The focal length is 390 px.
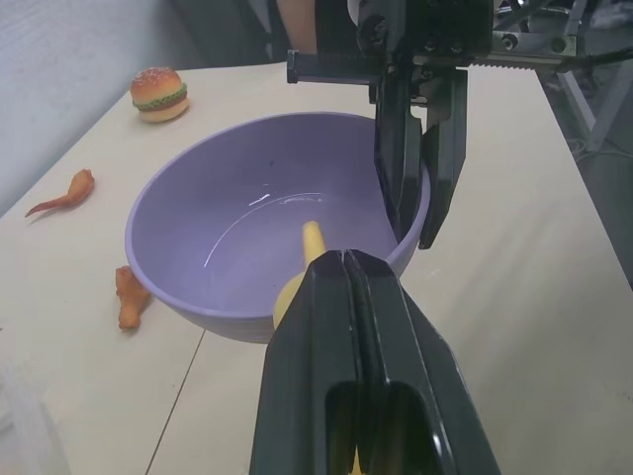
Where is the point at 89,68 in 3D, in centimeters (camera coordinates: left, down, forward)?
(41.1, -30.8, 69.4)

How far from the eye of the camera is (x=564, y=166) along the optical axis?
0.399 m

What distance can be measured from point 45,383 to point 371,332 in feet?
1.208

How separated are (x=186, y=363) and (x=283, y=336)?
285mm

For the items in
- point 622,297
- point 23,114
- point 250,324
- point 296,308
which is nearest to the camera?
point 296,308

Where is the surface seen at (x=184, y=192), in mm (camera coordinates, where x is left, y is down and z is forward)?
(63, -22, 186)

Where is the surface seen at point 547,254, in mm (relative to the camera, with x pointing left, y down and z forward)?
(-195, 13, 327)

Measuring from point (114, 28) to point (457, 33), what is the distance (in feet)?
2.671

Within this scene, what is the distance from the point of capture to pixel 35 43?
1.965 feet

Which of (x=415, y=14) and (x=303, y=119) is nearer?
(x=415, y=14)

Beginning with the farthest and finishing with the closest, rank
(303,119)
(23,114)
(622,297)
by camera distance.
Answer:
1. (23,114)
2. (622,297)
3. (303,119)

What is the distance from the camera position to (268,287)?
0.578ft

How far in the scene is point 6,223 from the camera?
0.511 m

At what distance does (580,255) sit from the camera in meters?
0.321

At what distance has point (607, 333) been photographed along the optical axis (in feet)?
0.887

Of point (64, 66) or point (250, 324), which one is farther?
point (64, 66)

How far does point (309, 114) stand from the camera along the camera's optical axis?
0.616 ft

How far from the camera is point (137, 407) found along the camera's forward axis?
0.979 ft

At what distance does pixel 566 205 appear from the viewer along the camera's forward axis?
361mm

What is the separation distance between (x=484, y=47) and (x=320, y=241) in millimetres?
91

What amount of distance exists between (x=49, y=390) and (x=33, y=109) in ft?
1.609

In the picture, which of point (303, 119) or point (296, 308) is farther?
point (303, 119)

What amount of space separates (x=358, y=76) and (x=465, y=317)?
21.0 centimetres
